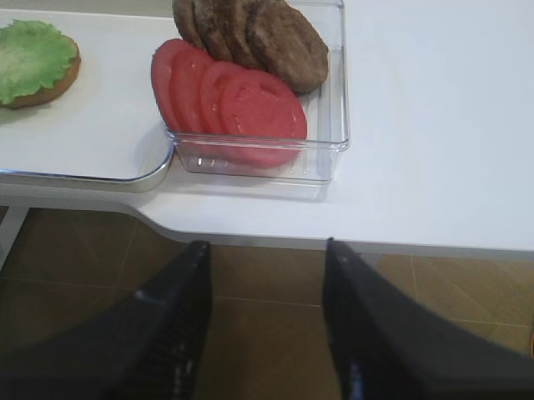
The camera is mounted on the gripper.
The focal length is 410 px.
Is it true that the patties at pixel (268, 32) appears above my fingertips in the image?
Yep.
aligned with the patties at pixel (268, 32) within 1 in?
Nope
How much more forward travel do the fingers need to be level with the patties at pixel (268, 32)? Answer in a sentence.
Along the gripper's pointing direction, the patties at pixel (268, 32) lies ahead of the fingertips by 27.0 cm.
